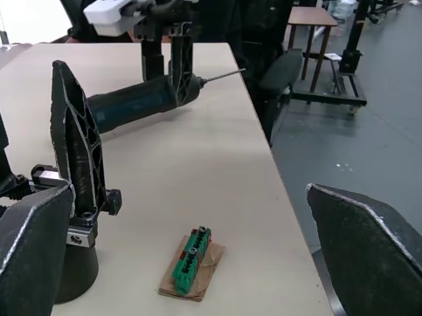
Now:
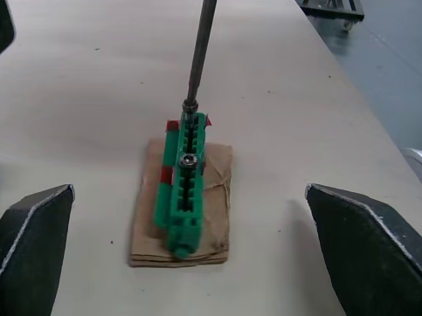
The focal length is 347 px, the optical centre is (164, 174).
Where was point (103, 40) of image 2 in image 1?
[145, 170]
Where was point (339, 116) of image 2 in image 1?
[278, 224]
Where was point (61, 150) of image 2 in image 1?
[126, 242]
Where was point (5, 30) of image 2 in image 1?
[119, 204]
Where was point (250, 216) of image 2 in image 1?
[221, 279]
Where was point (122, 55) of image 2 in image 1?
[156, 182]
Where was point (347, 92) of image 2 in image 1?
[286, 208]
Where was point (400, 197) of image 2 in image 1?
[300, 271]
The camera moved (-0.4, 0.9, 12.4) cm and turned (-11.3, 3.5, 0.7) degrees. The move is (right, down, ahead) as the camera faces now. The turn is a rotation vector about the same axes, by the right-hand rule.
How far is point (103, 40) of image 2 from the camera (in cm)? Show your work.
Same point in image 1: (145, 170)
Lens distortion: small
With the camera's turn undone = (145, 170) rotated by (11.3, -3.5, -0.7) degrees = (122, 101)
Parallax in y = 101 - 40 = 61 px
Pixels from centre = 101 - 174 = -73 px
Depth = (focal length · move down - pixels from centre · move ahead) / parallax = (347 · 0.9 - (-73) · 12.4) / 61 = (312.3 - (-905.2)) / 61 = 1217.5 / 61 = 20.0 cm
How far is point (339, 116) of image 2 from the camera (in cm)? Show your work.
Same point in image 1: (278, 224)
Lens distortion: small
With the camera's turn undone = (278, 224) rotated by (11.3, -3.5, -0.7) degrees = (254, 154)
Parallax in x = 254 - 339 = -85 px
Pixels from centre = 254 - 164 = 90 px
Depth = (focal length · move right - pixels from centre · move ahead) / parallax = (347 · (-0.4) - 90 · 12.4) / (-85) = (-138.8 - 1116) / (-85) = -1254.8 / (-85) = 14.8 cm
